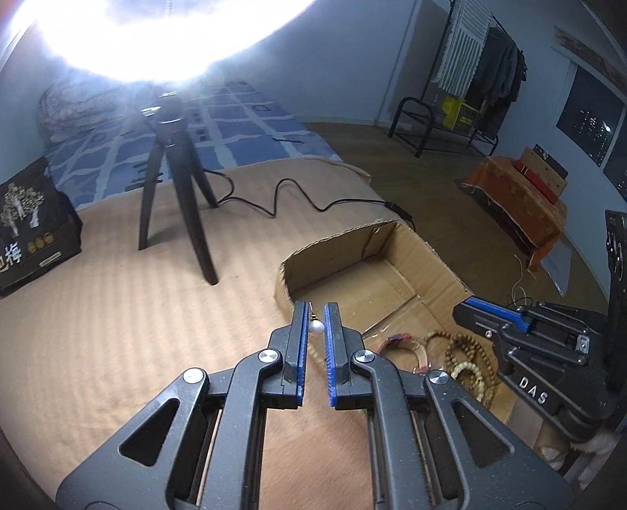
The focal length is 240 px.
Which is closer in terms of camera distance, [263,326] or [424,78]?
[263,326]

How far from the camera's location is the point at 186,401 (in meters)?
0.05

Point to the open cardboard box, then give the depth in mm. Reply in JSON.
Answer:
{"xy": [443, 266], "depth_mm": 244}

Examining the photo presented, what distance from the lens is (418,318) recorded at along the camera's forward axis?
0.26 metres

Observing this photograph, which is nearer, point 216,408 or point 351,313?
point 216,408

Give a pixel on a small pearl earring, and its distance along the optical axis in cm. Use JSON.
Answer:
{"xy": [316, 328], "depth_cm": 11.3}

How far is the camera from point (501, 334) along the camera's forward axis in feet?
0.35

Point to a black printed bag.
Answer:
[31,219]

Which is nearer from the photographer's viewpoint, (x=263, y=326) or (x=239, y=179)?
(x=263, y=326)

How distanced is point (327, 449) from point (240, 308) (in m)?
0.16

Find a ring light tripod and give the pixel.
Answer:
[176,188]

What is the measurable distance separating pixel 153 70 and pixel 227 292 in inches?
9.04

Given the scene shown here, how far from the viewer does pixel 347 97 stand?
1522mm

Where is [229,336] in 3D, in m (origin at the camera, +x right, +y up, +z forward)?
(-0.083, -0.086, 0.213)

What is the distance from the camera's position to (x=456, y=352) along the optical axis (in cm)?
22.9

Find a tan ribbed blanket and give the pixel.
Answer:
[98, 314]

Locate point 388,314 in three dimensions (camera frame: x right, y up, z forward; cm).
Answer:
(8.3, -7.4, 25.3)

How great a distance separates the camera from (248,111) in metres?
0.69

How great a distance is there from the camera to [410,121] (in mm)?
1906

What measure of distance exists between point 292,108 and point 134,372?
1641 mm

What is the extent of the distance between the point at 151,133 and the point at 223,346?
0.63 meters

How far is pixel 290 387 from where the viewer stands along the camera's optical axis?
0.219ft
